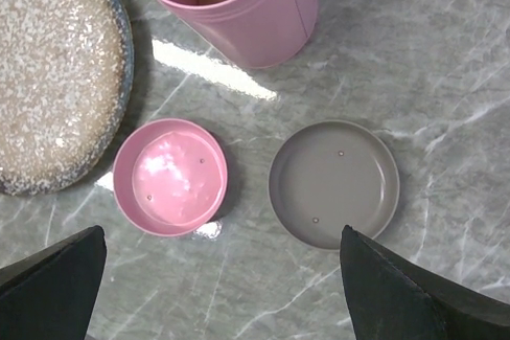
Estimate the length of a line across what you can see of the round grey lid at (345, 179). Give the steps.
Physical size ≈ 11.0 cm
Edges: (272, 204), (394, 163)
Size in the image = √((394 − 272)² + (204 − 163)²) = 129 px
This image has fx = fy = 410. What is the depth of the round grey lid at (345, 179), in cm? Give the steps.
Distance from the camera = focal length × physical size / size in the image = 410 × 11.0 / 129 = 35.0 cm
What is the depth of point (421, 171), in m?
0.36
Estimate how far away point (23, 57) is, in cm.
45.1
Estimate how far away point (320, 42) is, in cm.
37.4
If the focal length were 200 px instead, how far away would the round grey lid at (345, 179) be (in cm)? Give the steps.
Distance from the camera = focal length × physical size / size in the image = 200 × 11.0 / 129 = 17.1 cm
